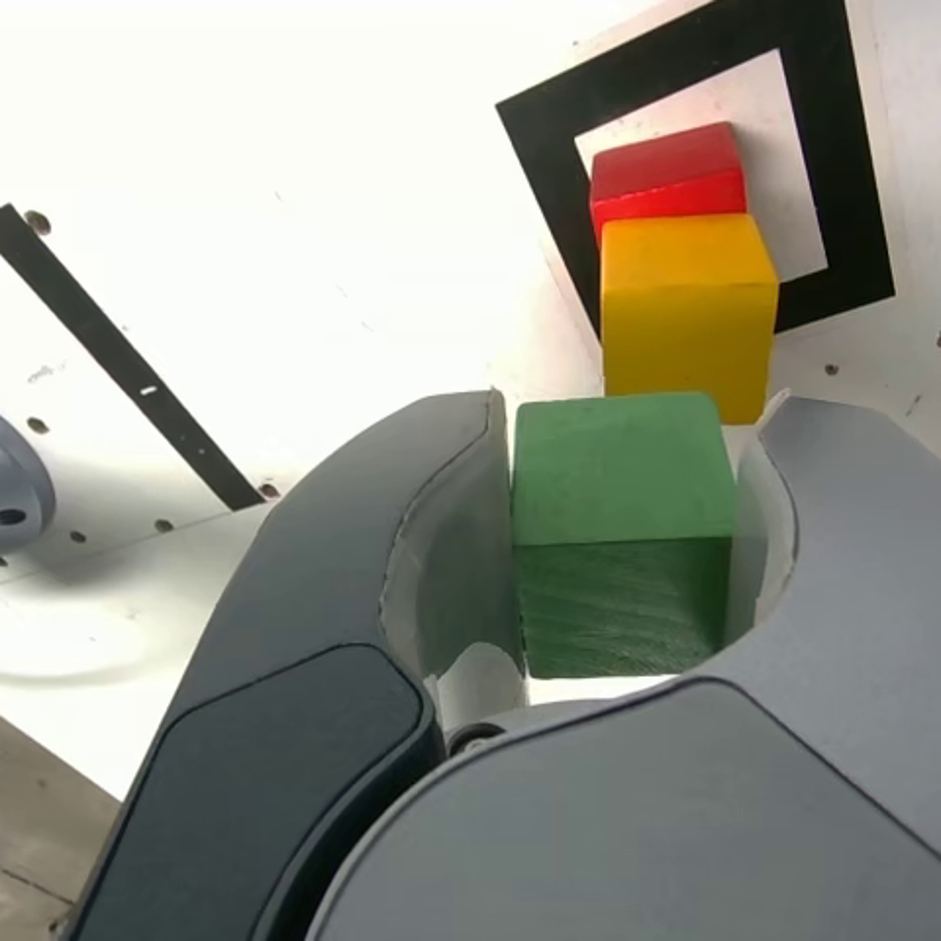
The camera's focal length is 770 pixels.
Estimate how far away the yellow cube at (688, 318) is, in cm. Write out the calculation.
Actual span ≈ 3.9 cm
Edge pixels: (602, 318), (775, 318)
Apparent span = 775 - 602 = 173 px
Depth = focal length · actual span / apparent span = 770 · 3.9 / 173 = 17.4 cm
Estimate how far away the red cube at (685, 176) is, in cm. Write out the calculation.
Actual span ≈ 3.9 cm
Edge pixels: (590, 196), (739, 166)
Apparent span = √((739 - 590)² + (196 - 166)²) = 152 px
Depth = focal length · actual span / apparent span = 770 · 3.9 / 152 = 19.8 cm
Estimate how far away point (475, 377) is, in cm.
29.1
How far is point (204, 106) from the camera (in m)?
0.238
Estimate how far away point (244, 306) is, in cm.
28.3
